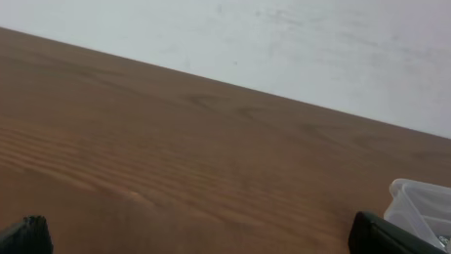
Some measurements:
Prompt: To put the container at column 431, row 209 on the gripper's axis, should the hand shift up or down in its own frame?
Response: Move down.

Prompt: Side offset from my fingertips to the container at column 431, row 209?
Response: Maybe 21.6 cm right.

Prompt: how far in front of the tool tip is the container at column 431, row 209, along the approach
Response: Around 14.8 cm forward.

